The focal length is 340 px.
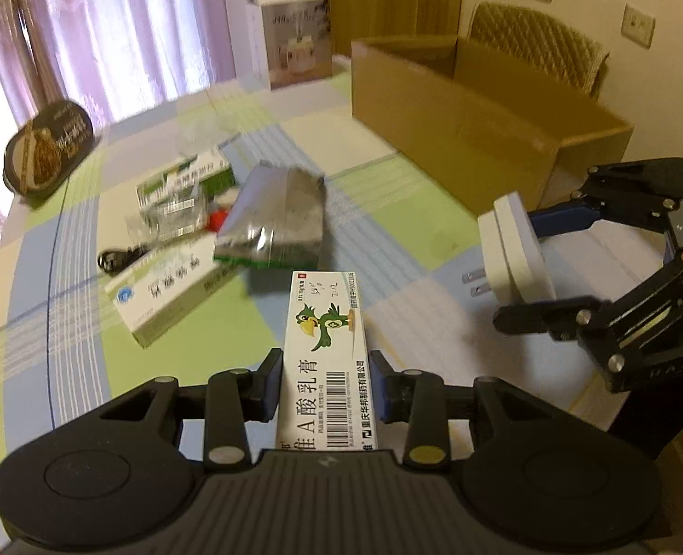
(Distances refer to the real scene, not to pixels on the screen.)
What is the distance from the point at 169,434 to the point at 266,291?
22.0 centimetres

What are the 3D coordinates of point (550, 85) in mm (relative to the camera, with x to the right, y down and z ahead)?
(294, -265, 357)

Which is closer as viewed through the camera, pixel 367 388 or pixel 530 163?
pixel 367 388

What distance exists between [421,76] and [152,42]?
133.6 centimetres

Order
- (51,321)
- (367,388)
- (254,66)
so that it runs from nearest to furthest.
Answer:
(367,388) → (51,321) → (254,66)

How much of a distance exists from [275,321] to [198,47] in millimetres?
1441

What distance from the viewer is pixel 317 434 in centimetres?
11.9

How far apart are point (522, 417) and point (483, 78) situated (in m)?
0.559

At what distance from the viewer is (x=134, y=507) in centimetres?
4.1

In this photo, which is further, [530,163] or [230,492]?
[530,163]

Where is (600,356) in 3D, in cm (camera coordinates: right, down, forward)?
(10.6, 3.2, 10.8)

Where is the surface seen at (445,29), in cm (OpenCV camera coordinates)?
(33.5, -77.2, 83.4)

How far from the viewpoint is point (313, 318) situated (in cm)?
16.6

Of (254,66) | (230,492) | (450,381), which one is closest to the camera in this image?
(230,492)

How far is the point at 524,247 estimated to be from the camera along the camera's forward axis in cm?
14.6

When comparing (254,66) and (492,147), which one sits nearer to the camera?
(492,147)

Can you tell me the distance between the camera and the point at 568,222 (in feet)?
0.562

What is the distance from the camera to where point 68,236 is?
340mm

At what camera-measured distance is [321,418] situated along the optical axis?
124 mm

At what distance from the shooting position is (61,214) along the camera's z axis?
0.367 meters

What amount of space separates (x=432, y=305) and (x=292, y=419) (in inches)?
7.36

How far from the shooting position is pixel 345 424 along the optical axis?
123 mm

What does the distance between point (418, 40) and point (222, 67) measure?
1.193 meters
